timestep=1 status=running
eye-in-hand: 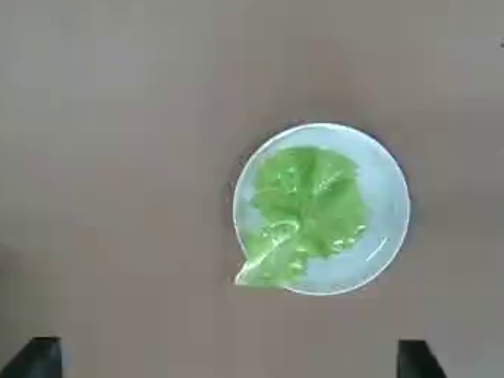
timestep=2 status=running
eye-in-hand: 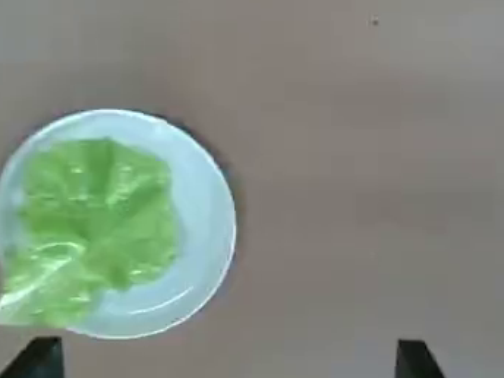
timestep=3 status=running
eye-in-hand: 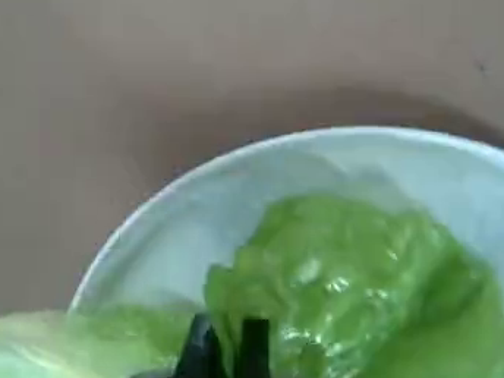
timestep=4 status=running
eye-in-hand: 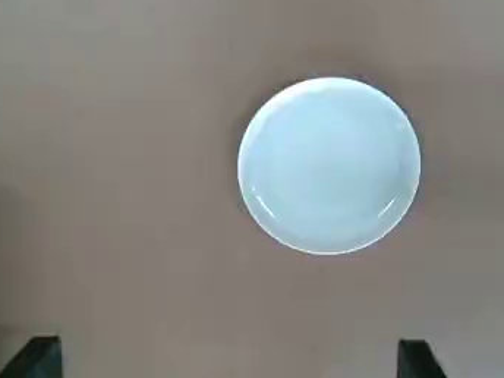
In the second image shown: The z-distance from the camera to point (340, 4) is 43.0 cm.
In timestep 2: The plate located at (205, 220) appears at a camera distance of 45.8 cm.
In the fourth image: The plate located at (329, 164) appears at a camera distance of 59.3 cm.
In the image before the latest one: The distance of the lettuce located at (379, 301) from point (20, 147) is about 11.9 cm.
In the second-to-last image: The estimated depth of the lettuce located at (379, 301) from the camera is 15.3 cm.
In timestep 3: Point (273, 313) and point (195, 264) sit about 3.4 cm from each other.
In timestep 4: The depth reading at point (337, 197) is 60.3 cm.
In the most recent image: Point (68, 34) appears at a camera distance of 56.9 cm.
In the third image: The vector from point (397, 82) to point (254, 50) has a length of 4.1 cm.
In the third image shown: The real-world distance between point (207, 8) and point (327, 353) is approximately 10.0 cm.
